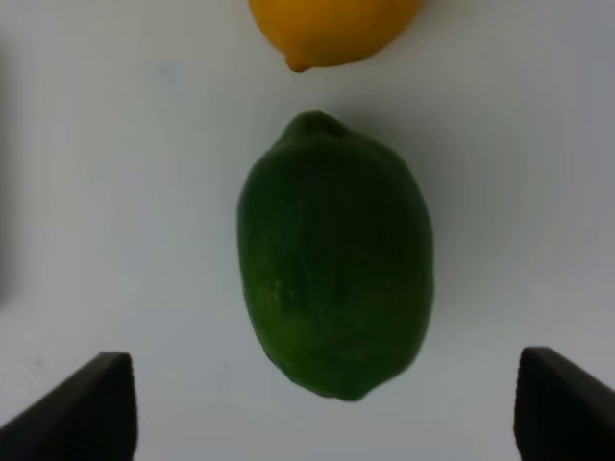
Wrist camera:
The camera sees the green fruit at a depth of 16 centimeters.
